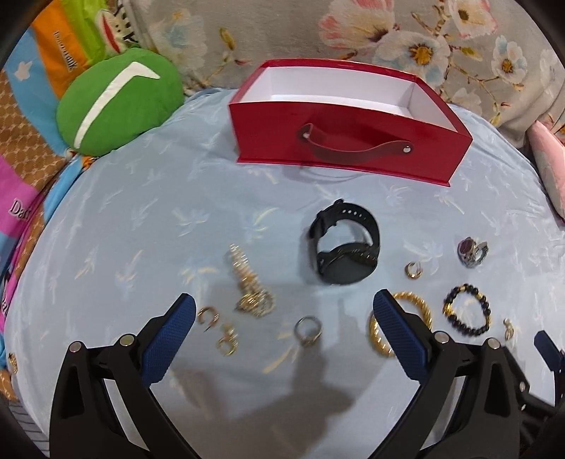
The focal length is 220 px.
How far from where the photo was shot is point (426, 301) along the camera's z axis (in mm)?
161

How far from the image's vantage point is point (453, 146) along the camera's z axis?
204mm

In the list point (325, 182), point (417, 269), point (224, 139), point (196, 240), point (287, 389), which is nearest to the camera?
point (287, 389)

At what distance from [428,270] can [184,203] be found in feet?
0.937

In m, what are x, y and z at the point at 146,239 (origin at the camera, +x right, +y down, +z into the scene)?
(-0.158, 0.011, 0.216)

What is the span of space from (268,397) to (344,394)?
2.20 inches

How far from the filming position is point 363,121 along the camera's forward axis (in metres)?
0.215

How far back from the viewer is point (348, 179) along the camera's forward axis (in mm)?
263

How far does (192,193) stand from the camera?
257 millimetres

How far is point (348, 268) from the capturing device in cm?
16.2

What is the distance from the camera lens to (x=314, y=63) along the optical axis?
344 mm

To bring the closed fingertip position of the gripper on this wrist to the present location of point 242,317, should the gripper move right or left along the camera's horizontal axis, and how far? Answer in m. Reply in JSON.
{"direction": "left", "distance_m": 0.032}

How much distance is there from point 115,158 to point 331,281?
1.582 ft

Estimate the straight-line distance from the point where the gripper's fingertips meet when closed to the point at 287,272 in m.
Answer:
0.058

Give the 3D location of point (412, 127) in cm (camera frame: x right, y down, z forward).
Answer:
(15.4, -12.0, 20.3)

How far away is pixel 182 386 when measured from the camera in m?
0.126

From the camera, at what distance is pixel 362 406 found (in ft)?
0.373

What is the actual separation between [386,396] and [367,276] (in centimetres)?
10.5

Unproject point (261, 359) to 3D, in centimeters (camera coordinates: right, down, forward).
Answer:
(-1.6, 9.8, 14.3)

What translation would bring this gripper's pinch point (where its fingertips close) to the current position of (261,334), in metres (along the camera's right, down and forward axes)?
(-0.016, 0.047, 0.025)

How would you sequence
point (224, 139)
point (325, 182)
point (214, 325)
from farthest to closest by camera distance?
1. point (224, 139)
2. point (325, 182)
3. point (214, 325)

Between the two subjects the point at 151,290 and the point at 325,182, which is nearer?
the point at 151,290

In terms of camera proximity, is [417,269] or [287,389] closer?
[287,389]

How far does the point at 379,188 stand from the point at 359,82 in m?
0.278

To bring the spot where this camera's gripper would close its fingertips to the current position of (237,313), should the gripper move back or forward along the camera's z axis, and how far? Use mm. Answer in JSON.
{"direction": "forward", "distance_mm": 36}

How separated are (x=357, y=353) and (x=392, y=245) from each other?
112 mm

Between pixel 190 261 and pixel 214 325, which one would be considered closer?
pixel 214 325
